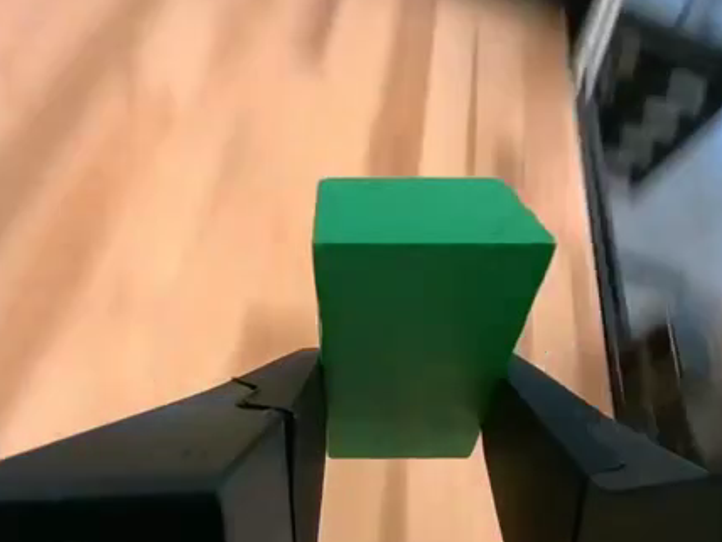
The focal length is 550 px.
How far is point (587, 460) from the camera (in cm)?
6.4
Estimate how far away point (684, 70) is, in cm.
60.7
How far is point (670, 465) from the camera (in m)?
0.062
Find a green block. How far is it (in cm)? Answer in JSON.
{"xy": [434, 245], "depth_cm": 7.6}
